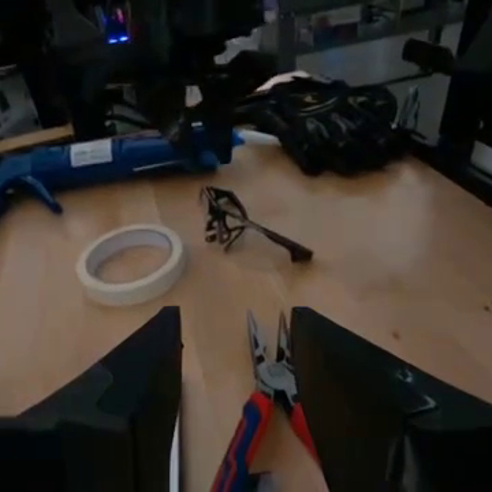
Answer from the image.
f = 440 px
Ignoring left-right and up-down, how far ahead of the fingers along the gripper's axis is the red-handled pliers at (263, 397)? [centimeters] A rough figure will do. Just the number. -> 12
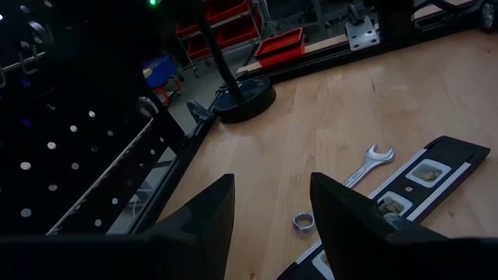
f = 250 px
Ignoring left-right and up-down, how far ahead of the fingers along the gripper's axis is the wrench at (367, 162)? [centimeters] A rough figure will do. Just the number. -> 16
